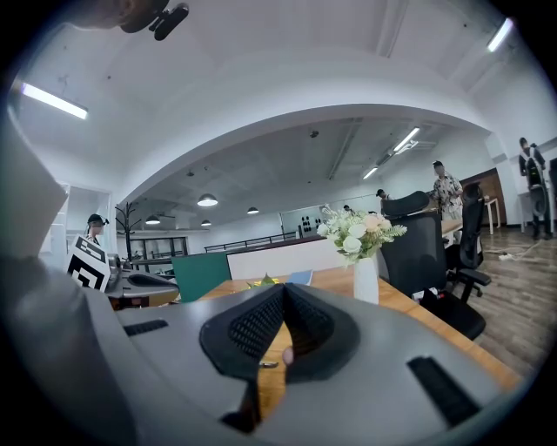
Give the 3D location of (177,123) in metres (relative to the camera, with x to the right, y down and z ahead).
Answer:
(-1.531, -1.404, 1.343)

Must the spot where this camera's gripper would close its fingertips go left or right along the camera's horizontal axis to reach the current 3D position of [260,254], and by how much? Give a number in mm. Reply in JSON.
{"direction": "left", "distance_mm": 151}

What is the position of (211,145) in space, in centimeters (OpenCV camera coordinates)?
(-78.9, -82.7, 125.7)

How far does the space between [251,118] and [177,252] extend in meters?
6.091

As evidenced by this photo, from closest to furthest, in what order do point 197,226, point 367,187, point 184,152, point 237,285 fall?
point 237,285
point 184,152
point 367,187
point 197,226

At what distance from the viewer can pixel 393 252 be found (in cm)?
70.4

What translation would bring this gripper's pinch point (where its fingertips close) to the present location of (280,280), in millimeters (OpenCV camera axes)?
(-4, 350, 725)

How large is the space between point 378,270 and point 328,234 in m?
0.784

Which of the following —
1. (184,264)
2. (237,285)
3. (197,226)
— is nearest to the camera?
(237,285)

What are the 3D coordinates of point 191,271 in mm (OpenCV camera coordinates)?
(-842, 481, 1038)

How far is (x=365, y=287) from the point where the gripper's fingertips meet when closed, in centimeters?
35.7

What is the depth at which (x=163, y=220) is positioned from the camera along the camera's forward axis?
444.7cm

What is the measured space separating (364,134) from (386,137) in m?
0.867

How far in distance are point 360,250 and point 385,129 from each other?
4.417 meters

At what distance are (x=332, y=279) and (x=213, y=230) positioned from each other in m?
5.890

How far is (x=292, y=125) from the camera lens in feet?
3.924

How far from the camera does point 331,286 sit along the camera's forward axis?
0.603 metres

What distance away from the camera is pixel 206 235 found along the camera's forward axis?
5492 mm

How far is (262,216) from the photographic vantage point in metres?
5.353

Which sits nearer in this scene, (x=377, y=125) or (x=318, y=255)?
(x=318, y=255)

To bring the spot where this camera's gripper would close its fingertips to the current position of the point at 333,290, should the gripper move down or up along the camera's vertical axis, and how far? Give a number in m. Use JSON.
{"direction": "down", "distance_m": 0.283}

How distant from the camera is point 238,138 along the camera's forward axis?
1253 mm

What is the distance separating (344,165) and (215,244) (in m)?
6.380

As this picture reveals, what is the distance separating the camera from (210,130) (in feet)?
3.916

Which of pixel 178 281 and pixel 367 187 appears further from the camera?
pixel 367 187

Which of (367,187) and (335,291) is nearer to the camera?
(335,291)

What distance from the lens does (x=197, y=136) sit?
4.019 ft
